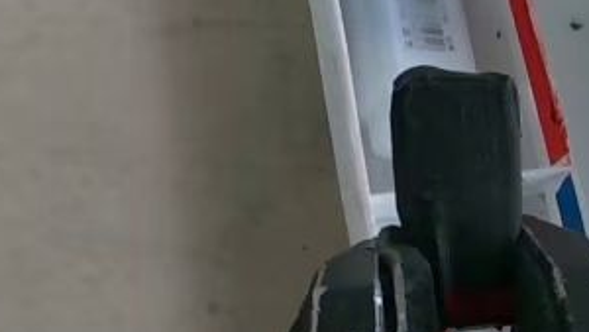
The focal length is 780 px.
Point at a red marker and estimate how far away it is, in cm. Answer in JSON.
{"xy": [454, 169], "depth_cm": 9.2}
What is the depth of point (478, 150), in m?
0.093
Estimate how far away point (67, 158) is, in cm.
14.4
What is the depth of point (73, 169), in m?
0.143
